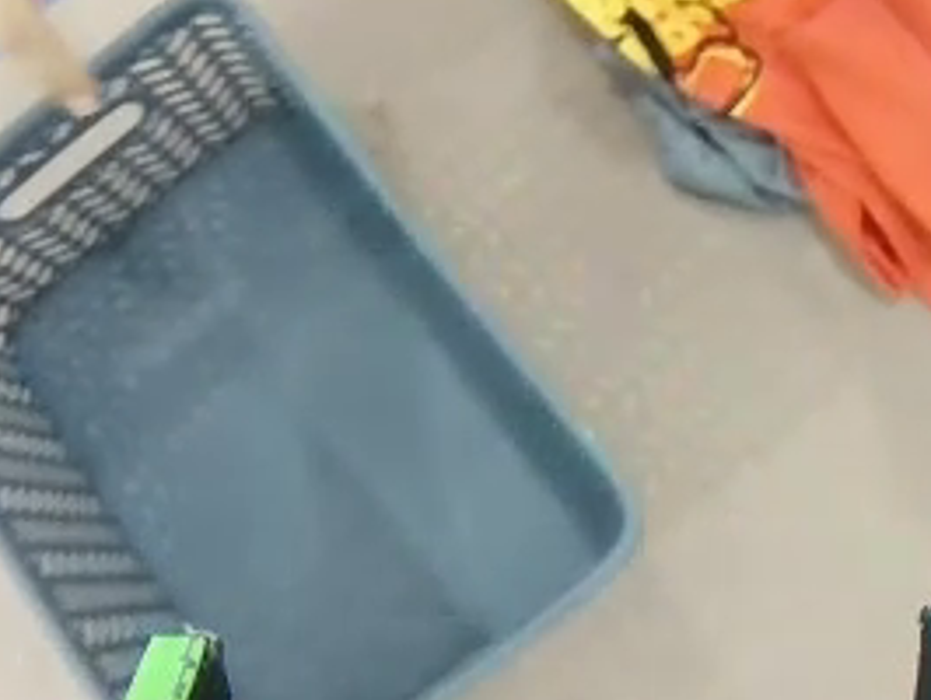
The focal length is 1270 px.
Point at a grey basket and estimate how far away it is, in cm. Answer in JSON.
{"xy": [215, 393], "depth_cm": 61.6}
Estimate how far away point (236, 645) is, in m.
0.585
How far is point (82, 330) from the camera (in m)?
0.630
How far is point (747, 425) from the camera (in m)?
0.586
